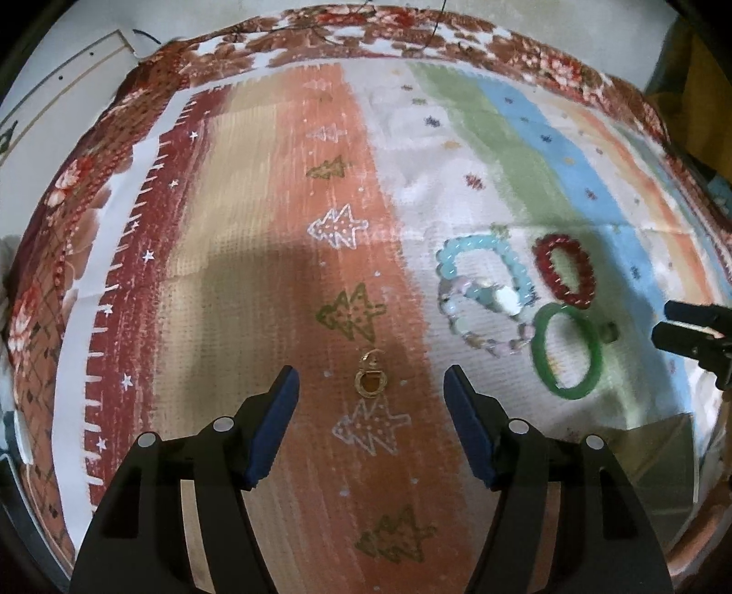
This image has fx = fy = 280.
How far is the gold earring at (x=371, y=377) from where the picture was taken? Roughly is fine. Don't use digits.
Sixteen centimetres

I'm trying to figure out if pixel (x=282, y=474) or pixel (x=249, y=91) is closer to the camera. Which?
Pixel (x=282, y=474)

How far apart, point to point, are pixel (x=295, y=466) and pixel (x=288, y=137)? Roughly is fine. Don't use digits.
Twenty-nine centimetres

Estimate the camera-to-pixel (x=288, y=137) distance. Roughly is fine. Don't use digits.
Twenty-five centimetres

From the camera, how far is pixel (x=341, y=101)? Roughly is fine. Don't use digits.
Twenty-nine centimetres

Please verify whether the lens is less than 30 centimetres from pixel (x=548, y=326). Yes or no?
Yes

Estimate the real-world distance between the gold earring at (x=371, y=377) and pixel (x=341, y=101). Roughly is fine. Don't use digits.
Thirty-three centimetres

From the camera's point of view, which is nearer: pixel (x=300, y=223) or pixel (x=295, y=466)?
Pixel (x=295, y=466)

